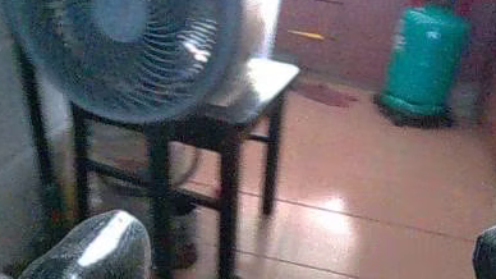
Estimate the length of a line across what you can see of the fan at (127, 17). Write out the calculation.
True span ≈ 26.0 cm
Opposite edges: (10, 17), (243, 17)
Span in pixels = 243 - 10 = 233 px
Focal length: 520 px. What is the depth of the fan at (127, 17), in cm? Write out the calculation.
Distance = focal length · true span / span in pixels = 520 · 26.0 / 233 = 58.0 cm
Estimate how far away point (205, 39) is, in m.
0.57
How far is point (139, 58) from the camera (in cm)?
57.8
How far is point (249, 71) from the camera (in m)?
1.08
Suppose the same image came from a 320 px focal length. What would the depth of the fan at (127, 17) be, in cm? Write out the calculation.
Distance = focal length · true span / span in pixels = 320 · 26.0 / 233 = 35.7 cm
